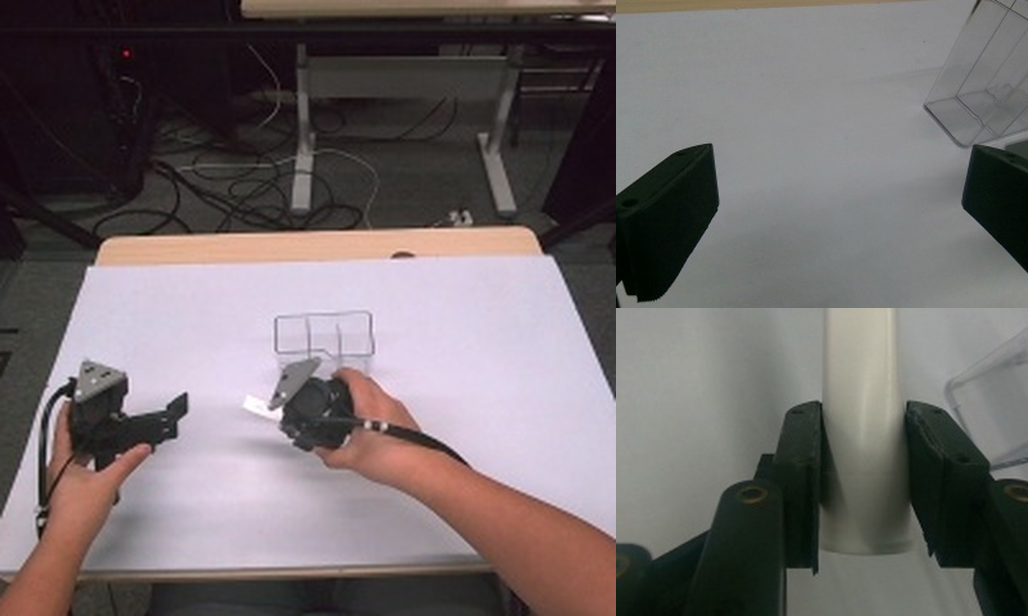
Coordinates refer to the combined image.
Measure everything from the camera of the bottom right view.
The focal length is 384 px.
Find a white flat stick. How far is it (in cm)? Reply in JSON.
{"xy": [861, 367], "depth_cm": 9.1}
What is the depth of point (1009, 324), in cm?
19.6
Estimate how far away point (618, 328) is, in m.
0.15
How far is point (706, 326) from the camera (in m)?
0.16
